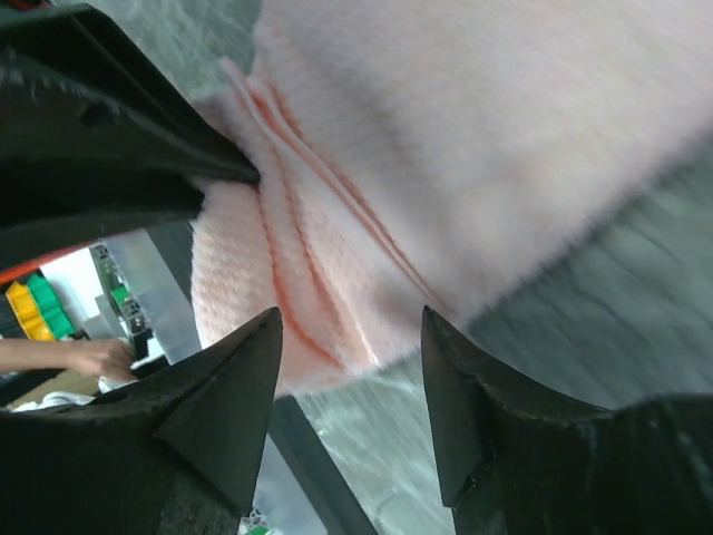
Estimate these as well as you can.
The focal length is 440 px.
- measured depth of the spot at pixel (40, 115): 97mm
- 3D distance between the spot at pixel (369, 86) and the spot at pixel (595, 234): 77mm
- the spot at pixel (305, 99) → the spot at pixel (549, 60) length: 85mm
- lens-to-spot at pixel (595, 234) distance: 101mm
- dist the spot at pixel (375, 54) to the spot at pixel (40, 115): 85mm
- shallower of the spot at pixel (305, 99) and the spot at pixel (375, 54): the spot at pixel (375, 54)
